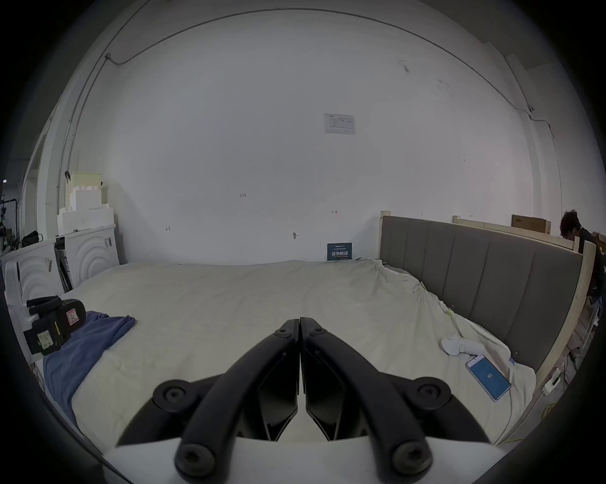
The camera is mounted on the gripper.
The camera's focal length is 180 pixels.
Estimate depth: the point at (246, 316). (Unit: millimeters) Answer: 547 millimeters
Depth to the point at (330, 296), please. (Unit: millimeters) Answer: 680 millimeters
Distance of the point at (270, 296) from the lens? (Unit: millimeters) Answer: 697 millimeters
